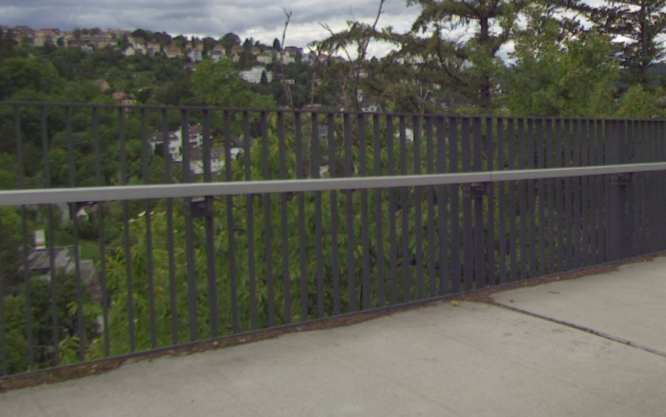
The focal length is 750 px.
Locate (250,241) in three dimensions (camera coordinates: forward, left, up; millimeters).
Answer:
(7430, 768, -290)

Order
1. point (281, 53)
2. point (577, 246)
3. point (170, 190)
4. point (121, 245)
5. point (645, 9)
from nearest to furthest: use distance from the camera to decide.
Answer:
1. point (170, 190)
2. point (121, 245)
3. point (577, 246)
4. point (281, 53)
5. point (645, 9)

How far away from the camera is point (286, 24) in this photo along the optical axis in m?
12.9

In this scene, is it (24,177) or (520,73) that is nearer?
(24,177)

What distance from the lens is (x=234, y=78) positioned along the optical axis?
46.3ft

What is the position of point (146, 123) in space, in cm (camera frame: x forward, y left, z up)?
(420, 99, 45)

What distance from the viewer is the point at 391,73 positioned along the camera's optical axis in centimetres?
1679

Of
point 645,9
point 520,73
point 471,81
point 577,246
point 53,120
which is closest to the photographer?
point 53,120

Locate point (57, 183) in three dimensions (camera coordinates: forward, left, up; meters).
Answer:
(3.86, 1.31, 0.13)

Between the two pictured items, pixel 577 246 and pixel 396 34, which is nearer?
pixel 577 246

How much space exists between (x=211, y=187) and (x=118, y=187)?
0.49m

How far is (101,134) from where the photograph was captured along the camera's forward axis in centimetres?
402

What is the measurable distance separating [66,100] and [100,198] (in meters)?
0.52

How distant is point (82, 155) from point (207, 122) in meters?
0.75

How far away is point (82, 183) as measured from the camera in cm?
396

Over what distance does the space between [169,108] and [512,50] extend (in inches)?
283

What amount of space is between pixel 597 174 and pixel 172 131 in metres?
3.92

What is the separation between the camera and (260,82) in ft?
47.9

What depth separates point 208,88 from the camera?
46.8ft

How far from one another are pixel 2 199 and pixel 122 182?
0.53 m

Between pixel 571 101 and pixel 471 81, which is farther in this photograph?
pixel 471 81

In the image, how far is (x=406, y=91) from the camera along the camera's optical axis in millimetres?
14786

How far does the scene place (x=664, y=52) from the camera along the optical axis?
69.4 feet
